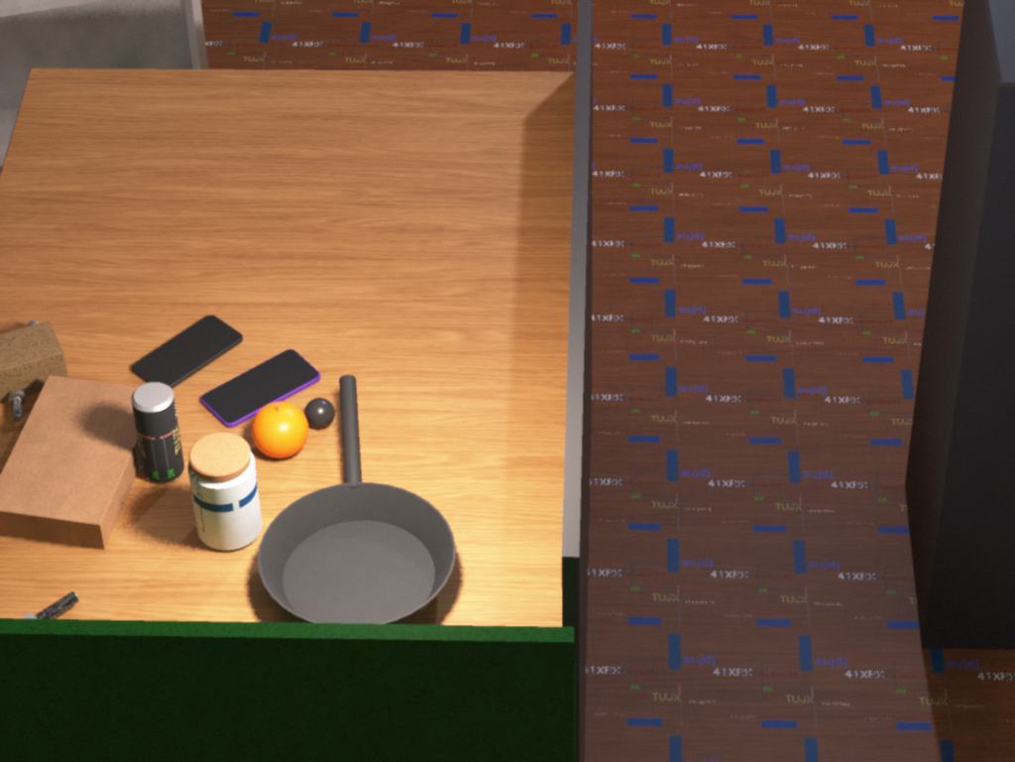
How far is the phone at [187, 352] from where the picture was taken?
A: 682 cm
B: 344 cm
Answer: B
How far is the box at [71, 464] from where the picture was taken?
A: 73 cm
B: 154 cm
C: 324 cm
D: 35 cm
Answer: C
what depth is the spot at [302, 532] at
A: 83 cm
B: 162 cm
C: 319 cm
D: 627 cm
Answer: C
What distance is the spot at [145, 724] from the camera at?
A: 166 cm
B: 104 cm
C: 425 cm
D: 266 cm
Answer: D
